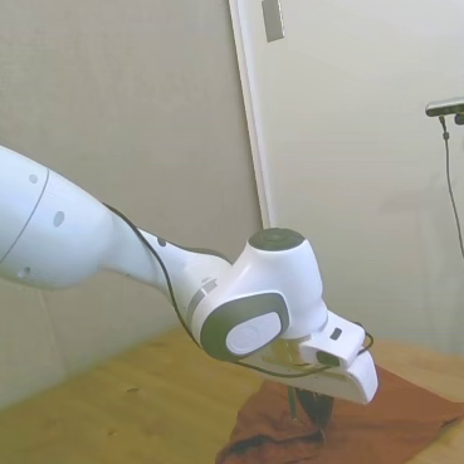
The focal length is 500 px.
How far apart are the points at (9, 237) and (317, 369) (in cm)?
42.2
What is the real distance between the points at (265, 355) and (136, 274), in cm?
22.8
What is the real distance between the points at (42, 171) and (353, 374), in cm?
42.9
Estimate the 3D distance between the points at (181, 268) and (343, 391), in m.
0.28
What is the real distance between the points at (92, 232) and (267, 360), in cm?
35.9
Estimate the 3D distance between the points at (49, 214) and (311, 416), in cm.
50.2
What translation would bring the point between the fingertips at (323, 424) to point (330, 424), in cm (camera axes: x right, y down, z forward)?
0.9, -0.6, -1.8
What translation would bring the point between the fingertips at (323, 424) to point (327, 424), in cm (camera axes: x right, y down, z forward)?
0.4, -0.8, -2.4
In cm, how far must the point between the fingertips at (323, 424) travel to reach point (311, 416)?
3.0
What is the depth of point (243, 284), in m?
0.58
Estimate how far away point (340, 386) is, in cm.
68.6
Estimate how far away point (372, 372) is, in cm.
67.3
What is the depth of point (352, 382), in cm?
66.8
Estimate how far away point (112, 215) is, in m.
0.51
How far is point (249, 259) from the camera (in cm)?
59.3
